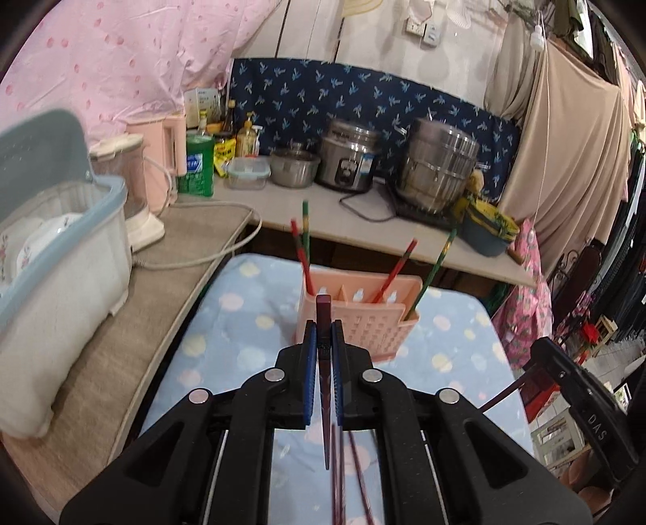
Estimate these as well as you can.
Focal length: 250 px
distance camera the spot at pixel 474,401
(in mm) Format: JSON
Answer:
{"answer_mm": 346}
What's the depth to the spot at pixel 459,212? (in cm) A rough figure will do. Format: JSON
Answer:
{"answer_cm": 93}
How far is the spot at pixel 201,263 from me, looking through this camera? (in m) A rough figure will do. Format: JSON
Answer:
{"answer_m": 0.43}
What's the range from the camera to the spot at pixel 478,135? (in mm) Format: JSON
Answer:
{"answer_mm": 931}
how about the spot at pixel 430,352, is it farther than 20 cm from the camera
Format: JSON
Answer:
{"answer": true}
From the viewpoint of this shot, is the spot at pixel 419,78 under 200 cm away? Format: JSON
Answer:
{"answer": true}
